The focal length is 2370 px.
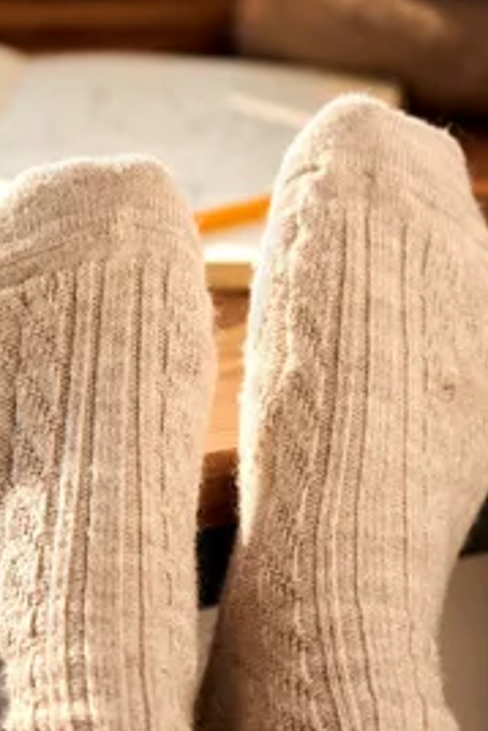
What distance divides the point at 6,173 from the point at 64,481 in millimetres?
258

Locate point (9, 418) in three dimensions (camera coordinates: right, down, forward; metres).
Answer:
(-0.08, 0.02, 0.86)

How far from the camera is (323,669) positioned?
809 mm

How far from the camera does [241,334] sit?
0.98m

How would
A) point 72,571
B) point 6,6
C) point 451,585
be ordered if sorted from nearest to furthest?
point 72,571 < point 451,585 < point 6,6

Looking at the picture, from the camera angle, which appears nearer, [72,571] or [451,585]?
[72,571]

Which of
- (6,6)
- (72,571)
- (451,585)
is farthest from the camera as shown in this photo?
(6,6)

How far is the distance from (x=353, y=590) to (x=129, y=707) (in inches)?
4.5

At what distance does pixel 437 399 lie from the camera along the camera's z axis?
2.94ft

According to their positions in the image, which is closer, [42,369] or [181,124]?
[42,369]

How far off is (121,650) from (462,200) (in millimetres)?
254

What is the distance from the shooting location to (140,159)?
883mm

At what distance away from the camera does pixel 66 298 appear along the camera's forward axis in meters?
0.87

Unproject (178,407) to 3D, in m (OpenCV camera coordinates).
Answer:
(-0.02, 0.02, 0.86)

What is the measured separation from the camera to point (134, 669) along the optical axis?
2.52 feet

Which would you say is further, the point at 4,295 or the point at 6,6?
the point at 6,6

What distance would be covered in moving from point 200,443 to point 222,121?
0.27 meters

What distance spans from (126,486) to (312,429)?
0.26 feet

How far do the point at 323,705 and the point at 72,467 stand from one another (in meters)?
0.12

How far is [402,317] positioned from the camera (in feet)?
2.95

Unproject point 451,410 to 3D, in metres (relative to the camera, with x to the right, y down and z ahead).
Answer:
(0.08, 0.02, 0.90)

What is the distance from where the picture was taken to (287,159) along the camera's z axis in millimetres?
914

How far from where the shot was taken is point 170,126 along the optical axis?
1.09 metres
